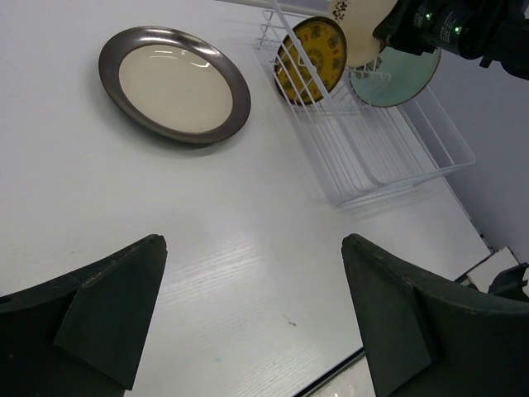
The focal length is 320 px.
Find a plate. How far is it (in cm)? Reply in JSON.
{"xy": [166, 78], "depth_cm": 49.5}
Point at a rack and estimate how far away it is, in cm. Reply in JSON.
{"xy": [395, 152], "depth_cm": 70.6}
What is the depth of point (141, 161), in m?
0.42
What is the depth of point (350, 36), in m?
0.53
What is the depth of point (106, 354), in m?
0.10
